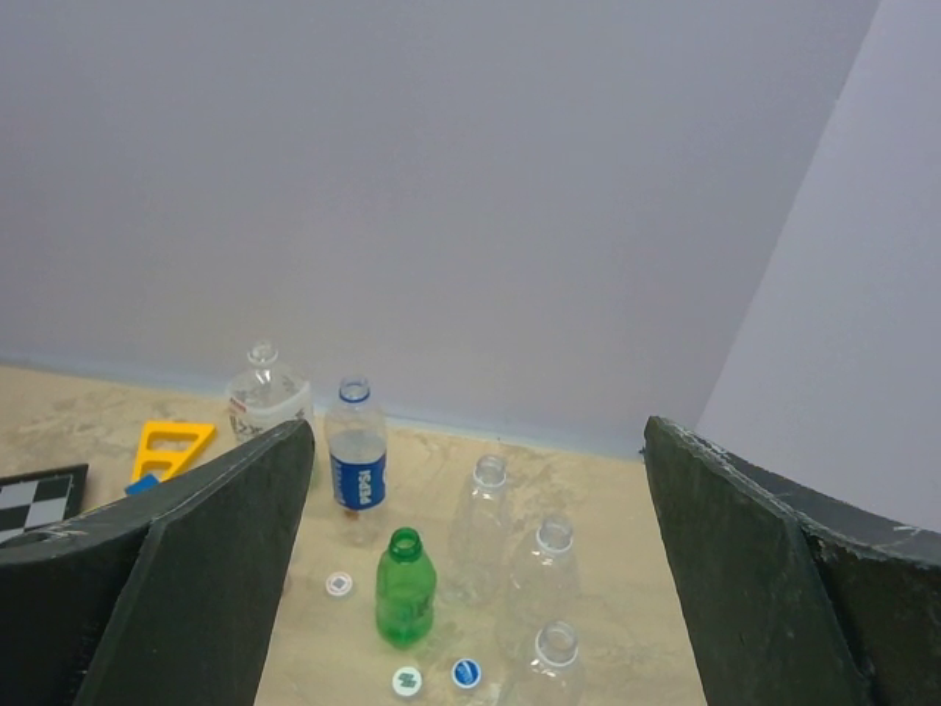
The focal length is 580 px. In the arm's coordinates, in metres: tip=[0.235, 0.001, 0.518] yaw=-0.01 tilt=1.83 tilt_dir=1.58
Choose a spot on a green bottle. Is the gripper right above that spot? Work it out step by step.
Green bottle: pixel (406, 580)
Spot straight below the gripper: below the image
Gap right in the image ~ -0.041 m
Gap up in the image ~ 0.208 m
Image right, in the arm's axes = (cos(yaw), sin(yaw)) = (cos(-0.01), sin(-0.01)) = (1.000, -0.010)
Image up, in the arm's axes = (-sin(yaw), cos(yaw)) = (0.010, 1.000)
Move = gap right * image right + gap up * image up = -0.041 * (1.000, -0.010) + 0.208 * (0.010, 1.000) = (-0.039, 0.208) m
Goal = tip + move = (0.235, 0.001) + (-0.039, 0.208) = (0.196, 0.209) m
Length of the move = sqrt((-0.039)**2 + 0.208**2) = 0.212 m
Lined up (within 0.02 m)? 0.212 >= 0.02, so no
